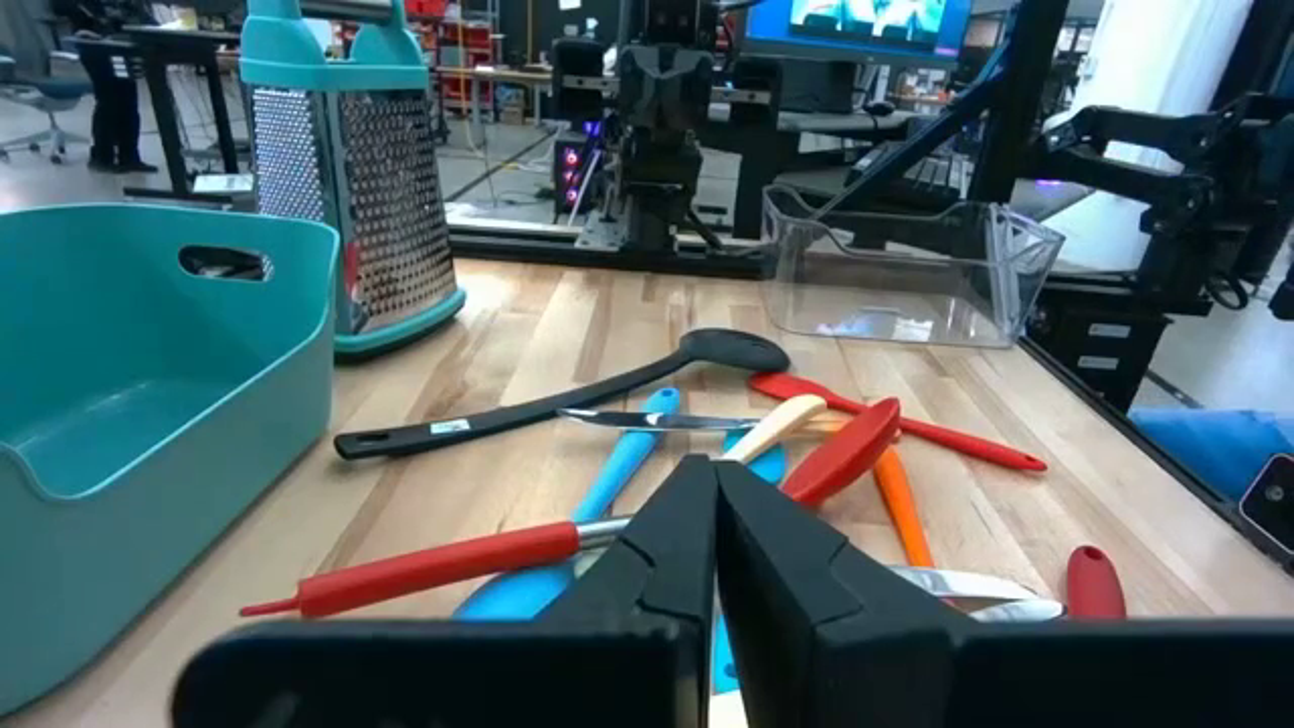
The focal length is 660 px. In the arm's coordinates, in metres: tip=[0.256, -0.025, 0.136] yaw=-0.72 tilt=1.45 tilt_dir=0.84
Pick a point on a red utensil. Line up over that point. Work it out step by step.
Red utensil: at (1094, 589)
Spot straight below the gripper: below the picture
Error right in the picture ≈ 0.207 m
Error up in the picture ≈ 0.137 m
Picture right, in the arm's axes = (cos(yaw), sin(yaw)) = (cos(-0.72), sin(-0.72)) = (0.752, -0.659)
Picture up, in the arm's axes = (-sin(yaw), cos(yaw)) = (0.659, 0.752)
Move = error right × picture right + error up × picture up = 0.207 × (0.752, -0.659) + 0.137 × (0.659, 0.752) = (0.246, -0.033) m
Target = tip + move = (0.256, -0.025) + (0.246, -0.033) = (0.502, -0.058) m
Length of the move = √(0.246² + (-0.033)²) = 0.248 m
Lined up already (within 0.02 m)? 0.248 ≥ 0.02, so no
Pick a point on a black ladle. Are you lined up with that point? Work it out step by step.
Black ladle: at (730, 346)
Spot straight below the gripper: below the picture
Error right in the picture ≈ 0.061 m
Error up in the picture ≈ 0.381 m
Picture right, in the arm's axes = (cos(yaw), sin(yaw)) = (cos(-0.72), sin(-0.72)) = (0.752, -0.659)
Picture up, in the arm's axes = (-sin(yaw), cos(yaw)) = (0.659, 0.752)
Move = error right × picture right + error up × picture up = 0.061 × (0.752, -0.659) + 0.381 × (0.659, 0.752) = (0.297, 0.246) m
Target = tip + move = (0.256, -0.025) + (0.297, 0.246) = (0.553, 0.221) m
Length of the move = √(0.297² + 0.246²) = 0.386 m
Lined up (within 0.02 m)? 0.386 ≥ 0.02, so no
